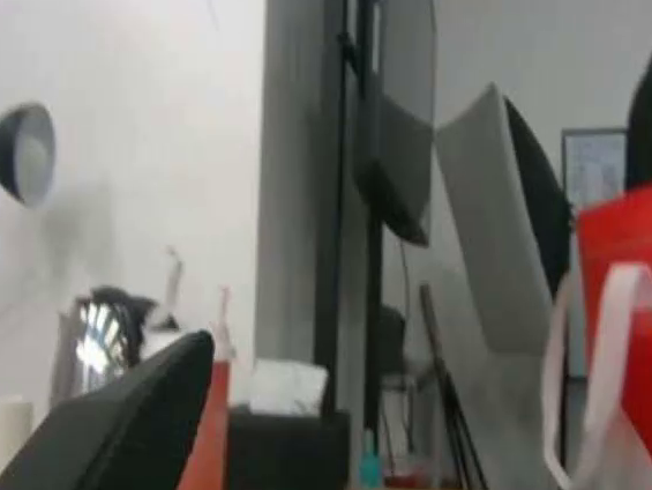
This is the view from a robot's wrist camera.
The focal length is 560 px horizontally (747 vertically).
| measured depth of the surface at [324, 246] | 110 cm |
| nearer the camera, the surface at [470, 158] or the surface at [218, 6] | The surface at [218, 6] |
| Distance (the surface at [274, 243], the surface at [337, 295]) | 14 cm |
